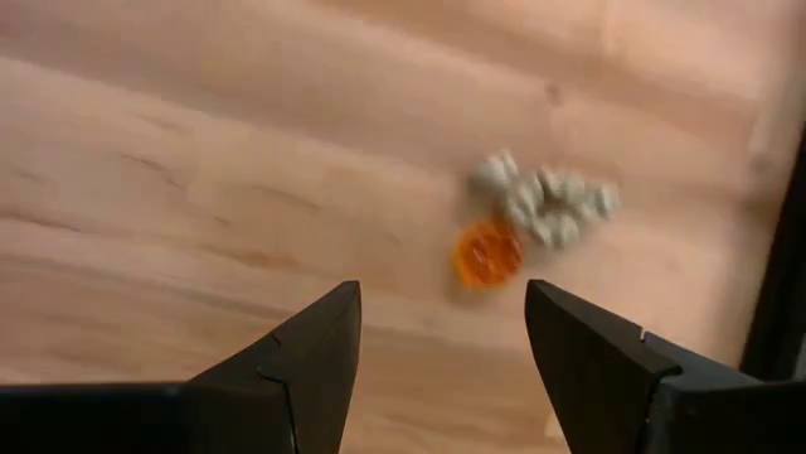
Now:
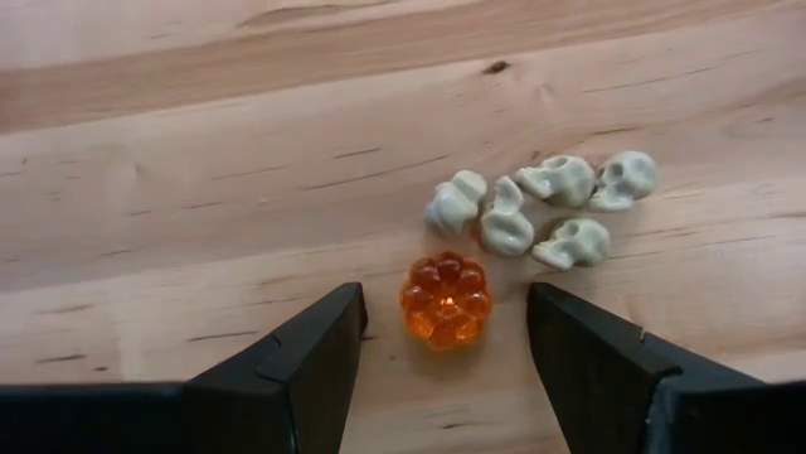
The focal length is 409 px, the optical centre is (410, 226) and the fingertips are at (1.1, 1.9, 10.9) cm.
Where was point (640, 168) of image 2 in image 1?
[610, 199]
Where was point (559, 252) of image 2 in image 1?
[546, 232]
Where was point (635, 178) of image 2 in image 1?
[606, 203]
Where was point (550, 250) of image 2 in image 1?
[544, 228]
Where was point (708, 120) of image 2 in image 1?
[660, 185]
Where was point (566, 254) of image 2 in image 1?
[549, 234]
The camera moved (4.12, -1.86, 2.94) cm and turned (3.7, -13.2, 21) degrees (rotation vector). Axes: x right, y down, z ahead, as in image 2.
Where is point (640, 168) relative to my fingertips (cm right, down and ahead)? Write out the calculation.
Match in image 1: (610, 199)
Lens distortion: small
Corrected for the turn = (610, 199) rotated by (-3.7, 13.2, -21) degrees = (716, 124)
Disparity in x = 716 - 640 = 76 px
Pixels from centre = 716 - 410 = 306 px
Depth = (focal length * move right - pixels from centre * move ahead) / disparity = (409 * 4.12 - 306 * 2.94) / 76 = (1685.08 - 899.64) / 76 = 785.44 / 76 = 10.3 cm
Right of the camera = (x - centre x) * depth / focal length = (640 - 410) * 10.3 / 409 = 5.8 cm
Down from the camera = (y - centre y) * depth / focal length = (168 - 226) * 10.3 / 409 = -1.5 cm
From the fingertips = (right, down, depth) - fingertips = (5.8, -1.5, 10.3) - (1.1, 1.9, 10.9) = (4.7, -3.4, -0.6) cm
Between the fingers? no
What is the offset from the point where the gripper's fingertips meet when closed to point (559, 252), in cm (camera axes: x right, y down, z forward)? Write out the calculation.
Match in image 1: (546, 232)
Lens distortion: small
Corrected for the turn = (546, 232) rotated by (-3.7, 13.2, -21) degrees = (656, 187)
Disparity in x = 656 - 559 = 97 px
Pixels from centre = 656 - 410 = 246 px
Depth = (focal length * move right - pixels from centre * move ahead) / disparity = (409 * 4.12 - 246 * 2.94) / 97 = (1685.08 - 723.24) / 97 = 961.84 / 97 = 9.9 cm
Right of the camera = (x - centre x) * depth / focal length = (559 - 410) * 9.9 / 409 = 3.6 cm
Down from the camera = (y - centre y) * depth / focal length = (252 - 226) * 9.9 / 409 = 0.6 cm
From the fingertips = (right, down, depth) - fingertips = (3.6, 0.6, 9.9) - (1.1, 1.9, 10.9) = (2.5, -1.3, -1.0) cm
Between the fingers? maybe
